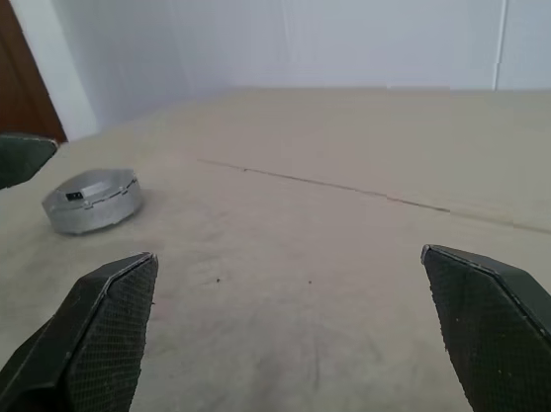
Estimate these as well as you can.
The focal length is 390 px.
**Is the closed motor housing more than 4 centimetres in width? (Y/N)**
Y

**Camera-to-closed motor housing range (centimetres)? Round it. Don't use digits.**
Thirty-five centimetres

